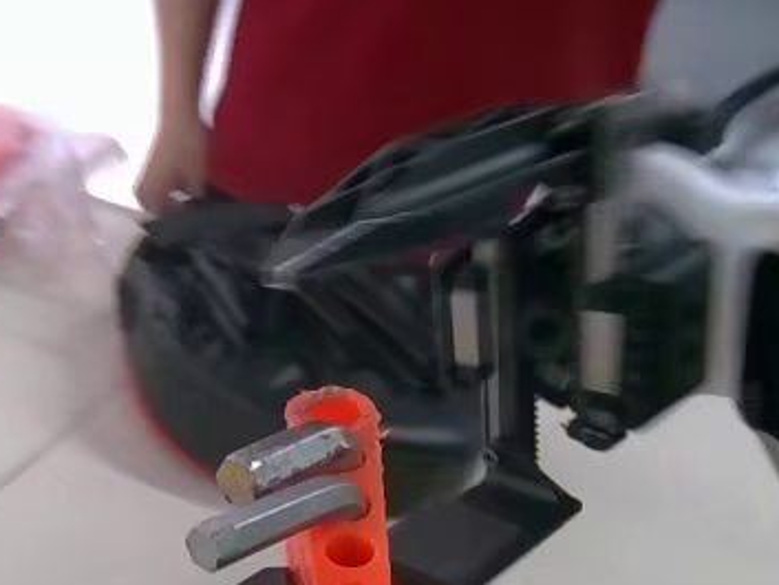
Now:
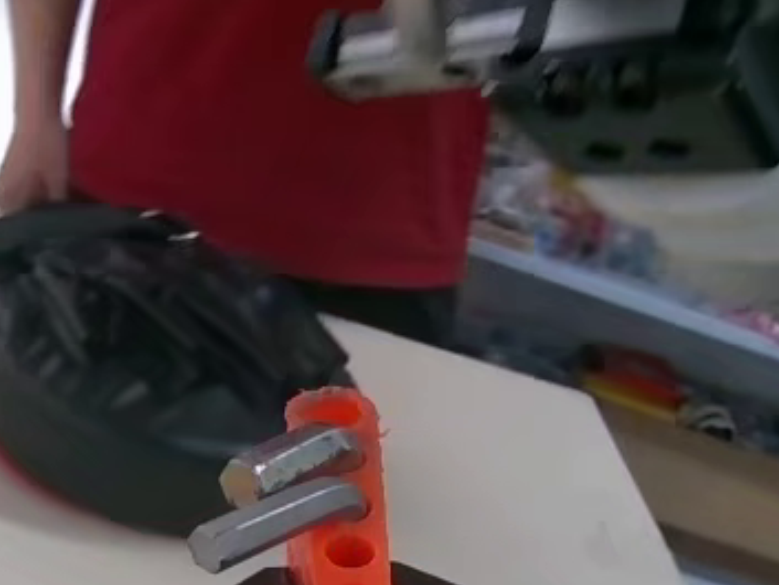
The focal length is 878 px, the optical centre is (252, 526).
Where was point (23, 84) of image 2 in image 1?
[166, 86]
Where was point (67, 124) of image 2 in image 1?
[208, 124]
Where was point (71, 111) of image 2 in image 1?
[213, 112]
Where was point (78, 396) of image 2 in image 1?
[238, 379]
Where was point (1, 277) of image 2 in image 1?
[163, 270]
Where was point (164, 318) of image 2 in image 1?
[318, 307]
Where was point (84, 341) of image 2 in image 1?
[245, 328]
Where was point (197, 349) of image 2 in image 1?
[348, 336]
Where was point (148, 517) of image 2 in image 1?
hidden
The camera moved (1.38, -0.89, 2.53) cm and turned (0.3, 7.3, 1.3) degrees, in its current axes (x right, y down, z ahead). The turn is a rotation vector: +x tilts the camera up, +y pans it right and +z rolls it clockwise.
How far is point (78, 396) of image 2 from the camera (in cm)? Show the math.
Same point in image 1: (238, 379)
Lens distortion: small
Without the rotation = (238, 379) rotated by (-0.3, -7.3, -1.3) degrees = (122, 384)
Disparity in x = 122 − 78 = 44 px
Pixels from centre = 122 − 252 = -130 px
Depth = (focal length × move right − pixels from centre × move ahead) / disparity = (878 × 1.38 − (-130) × 2.53) / 44 = (1211.64 − (-328.9)) / 44 = 1540.54 / 44 = 35.0 cm
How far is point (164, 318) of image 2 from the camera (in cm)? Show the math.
Same point in image 1: (318, 307)
Lens distortion: small
Without the rotation = (318, 307) rotated by (-0.3, -7.3, -1.3) degrees = (201, 312)
Disparity in x = 201 − 164 = 37 px
Pixels from centre = 201 − 252 = -51 px
Depth = (focal length × move right − pixels from centre × move ahead) / disparity = (878 × 1.38 − (-51) × 2.53) / 37 = (1211.64 − (-129.03)) / 37 = 1340.67 / 37 = 36.2 cm
